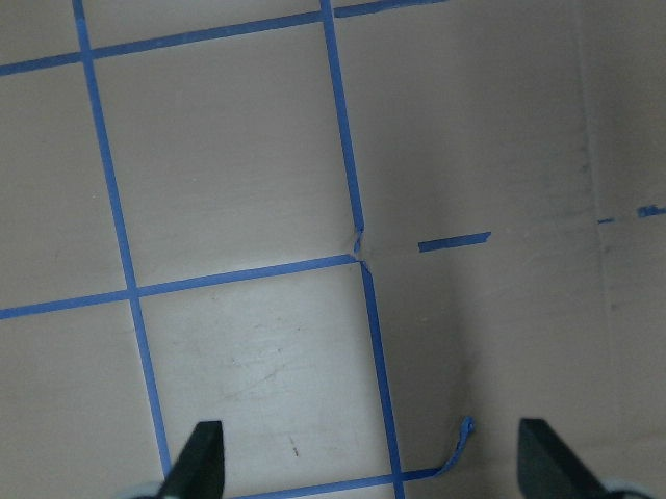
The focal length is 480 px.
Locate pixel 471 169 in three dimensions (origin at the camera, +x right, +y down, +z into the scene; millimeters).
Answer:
(135, -80, 485)

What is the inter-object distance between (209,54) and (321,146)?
14.2 cm

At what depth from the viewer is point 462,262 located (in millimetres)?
493

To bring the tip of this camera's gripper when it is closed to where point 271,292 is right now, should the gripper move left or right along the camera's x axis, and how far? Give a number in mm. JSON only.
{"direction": "left", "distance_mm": 80}

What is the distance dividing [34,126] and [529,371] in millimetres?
564

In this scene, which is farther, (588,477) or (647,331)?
(647,331)

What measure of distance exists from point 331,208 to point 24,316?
339mm

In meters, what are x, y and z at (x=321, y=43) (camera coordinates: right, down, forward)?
(-0.016, -0.203, 0.474)

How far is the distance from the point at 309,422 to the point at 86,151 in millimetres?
361

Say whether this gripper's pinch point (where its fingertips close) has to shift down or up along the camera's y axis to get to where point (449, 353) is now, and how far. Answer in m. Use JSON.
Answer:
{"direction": "down", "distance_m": 0.051}

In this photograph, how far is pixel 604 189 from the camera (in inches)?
19.11

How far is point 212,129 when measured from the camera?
48.2 centimetres

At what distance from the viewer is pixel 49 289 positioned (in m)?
0.497

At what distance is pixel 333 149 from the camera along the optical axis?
483 millimetres

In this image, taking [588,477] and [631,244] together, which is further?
[631,244]

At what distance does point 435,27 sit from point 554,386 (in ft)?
1.267

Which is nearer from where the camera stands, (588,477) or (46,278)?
(588,477)

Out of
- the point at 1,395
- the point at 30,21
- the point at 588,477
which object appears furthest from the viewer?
the point at 1,395

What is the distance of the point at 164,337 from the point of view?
1.645 ft

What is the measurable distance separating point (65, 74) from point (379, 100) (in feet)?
1.030

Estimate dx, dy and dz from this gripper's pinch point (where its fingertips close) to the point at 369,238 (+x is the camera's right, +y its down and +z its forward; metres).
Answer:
(0.021, -0.069, 0.331)

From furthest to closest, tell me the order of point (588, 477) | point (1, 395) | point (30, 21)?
1. point (1, 395)
2. point (30, 21)
3. point (588, 477)

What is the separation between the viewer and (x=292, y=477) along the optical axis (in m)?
0.514

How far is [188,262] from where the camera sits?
1.623ft

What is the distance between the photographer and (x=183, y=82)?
18.83 inches

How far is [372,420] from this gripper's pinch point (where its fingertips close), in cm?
37.0

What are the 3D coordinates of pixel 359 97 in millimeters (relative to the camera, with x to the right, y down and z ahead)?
(22, -151, 479)
